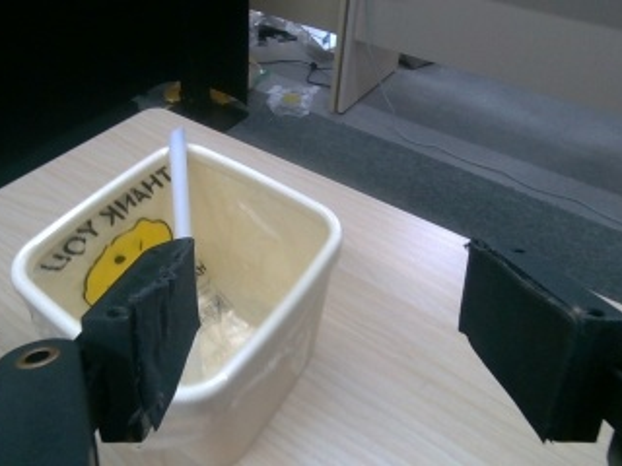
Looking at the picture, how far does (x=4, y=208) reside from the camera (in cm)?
46.8

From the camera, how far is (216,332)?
0.37 meters

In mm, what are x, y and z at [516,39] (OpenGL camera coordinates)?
(656, 621, -1381)

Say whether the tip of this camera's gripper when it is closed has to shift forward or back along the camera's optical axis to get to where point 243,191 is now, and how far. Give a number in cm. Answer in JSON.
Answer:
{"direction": "forward", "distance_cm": 20.3}

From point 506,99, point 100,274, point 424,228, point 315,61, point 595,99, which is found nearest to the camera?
point 100,274

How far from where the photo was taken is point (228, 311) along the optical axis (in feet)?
1.26

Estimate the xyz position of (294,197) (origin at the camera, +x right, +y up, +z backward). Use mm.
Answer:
(-12, 25, -289)

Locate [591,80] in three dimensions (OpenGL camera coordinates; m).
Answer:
(0.869, 0.474, -1.345)

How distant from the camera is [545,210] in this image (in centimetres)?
151.9

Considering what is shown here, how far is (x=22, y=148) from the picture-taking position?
1.33 m

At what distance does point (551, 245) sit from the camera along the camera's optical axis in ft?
4.60

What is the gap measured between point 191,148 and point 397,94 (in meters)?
1.88

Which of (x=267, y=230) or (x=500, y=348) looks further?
(x=267, y=230)

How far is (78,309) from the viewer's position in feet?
0.97

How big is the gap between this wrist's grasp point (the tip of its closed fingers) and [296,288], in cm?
12.7

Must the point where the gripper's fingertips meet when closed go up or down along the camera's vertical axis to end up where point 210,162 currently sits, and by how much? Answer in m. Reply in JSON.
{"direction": "up", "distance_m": 0.060}

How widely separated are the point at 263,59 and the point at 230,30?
767 millimetres

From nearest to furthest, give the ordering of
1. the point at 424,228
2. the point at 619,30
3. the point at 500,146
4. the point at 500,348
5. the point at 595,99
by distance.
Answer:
the point at 500,348 < the point at 424,228 < the point at 619,30 < the point at 595,99 < the point at 500,146

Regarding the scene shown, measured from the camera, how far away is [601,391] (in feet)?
0.23

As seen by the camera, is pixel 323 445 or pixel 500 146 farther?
pixel 500 146

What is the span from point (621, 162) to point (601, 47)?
26.12 inches

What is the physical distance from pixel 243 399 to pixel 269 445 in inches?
4.01

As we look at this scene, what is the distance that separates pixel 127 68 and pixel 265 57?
88.8 cm

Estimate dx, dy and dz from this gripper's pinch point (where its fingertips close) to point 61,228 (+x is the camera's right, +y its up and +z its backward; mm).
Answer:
(-161, 10, -146)

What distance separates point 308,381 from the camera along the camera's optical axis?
0.35 metres

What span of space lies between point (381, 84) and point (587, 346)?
2.15m

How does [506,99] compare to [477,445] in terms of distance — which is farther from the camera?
[506,99]
